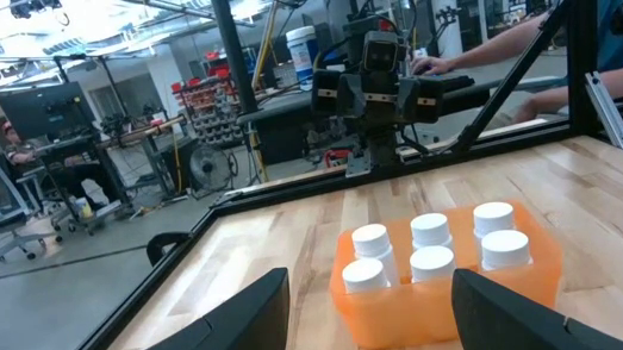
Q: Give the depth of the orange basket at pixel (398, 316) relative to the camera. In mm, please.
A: 320mm
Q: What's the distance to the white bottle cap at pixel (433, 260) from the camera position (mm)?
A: 318mm
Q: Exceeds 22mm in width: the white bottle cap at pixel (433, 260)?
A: Yes
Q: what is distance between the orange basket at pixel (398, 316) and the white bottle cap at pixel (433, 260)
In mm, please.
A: 54mm
